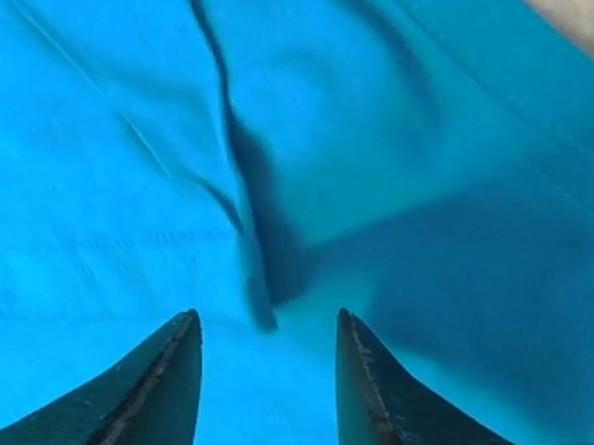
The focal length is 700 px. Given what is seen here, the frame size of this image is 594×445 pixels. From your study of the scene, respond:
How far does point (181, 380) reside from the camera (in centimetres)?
12.7

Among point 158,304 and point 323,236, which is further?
point 158,304

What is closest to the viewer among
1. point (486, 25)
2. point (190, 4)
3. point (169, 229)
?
point (486, 25)

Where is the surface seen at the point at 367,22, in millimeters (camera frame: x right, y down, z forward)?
(13, -38, 132)

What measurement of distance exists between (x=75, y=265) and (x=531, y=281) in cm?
12.3

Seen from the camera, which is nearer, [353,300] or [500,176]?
[500,176]

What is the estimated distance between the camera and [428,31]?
0.422 feet

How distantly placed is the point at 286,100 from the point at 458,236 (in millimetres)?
45

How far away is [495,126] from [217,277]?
78mm

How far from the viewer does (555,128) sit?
0.409 feet

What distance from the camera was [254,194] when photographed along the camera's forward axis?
0.520 feet

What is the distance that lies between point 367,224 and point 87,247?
3.28 inches

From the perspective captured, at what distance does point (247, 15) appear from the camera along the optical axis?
142mm

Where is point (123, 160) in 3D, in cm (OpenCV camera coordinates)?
(-4.3, -1.5, 17.1)

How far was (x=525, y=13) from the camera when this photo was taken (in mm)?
121

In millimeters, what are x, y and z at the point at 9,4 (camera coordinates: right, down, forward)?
(-68, -52, 166)

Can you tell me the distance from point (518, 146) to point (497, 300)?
1.31 inches

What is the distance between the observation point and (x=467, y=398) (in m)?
0.156

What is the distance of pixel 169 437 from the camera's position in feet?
0.375

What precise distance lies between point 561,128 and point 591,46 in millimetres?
14

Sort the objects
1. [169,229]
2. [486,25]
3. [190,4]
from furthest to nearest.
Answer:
[169,229]
[190,4]
[486,25]

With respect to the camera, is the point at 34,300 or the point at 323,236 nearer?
the point at 323,236

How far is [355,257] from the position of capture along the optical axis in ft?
0.507
